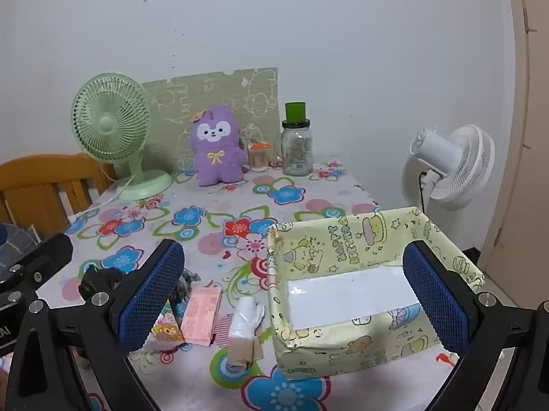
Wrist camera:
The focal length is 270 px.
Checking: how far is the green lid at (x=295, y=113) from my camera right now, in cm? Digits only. 65.1
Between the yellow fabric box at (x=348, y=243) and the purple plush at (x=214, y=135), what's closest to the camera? yellow fabric box
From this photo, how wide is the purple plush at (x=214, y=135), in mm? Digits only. 125
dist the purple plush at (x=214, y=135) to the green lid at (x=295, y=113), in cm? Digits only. 21.8
